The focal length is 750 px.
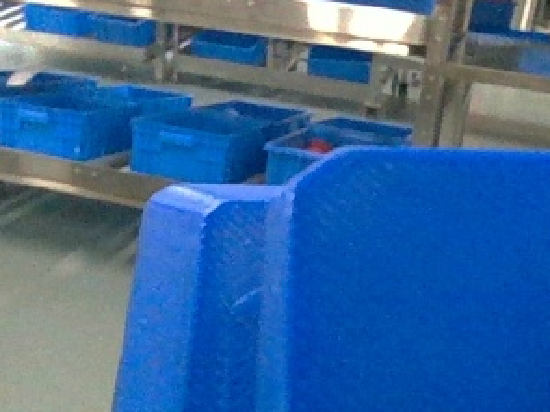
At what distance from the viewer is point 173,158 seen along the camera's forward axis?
2234 mm

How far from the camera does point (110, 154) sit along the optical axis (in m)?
2.381

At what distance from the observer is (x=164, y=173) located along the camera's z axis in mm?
2239

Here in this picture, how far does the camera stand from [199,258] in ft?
0.223

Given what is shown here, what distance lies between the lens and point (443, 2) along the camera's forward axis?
190.5 centimetres

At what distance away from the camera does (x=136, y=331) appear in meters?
0.069

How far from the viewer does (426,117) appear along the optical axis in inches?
78.31
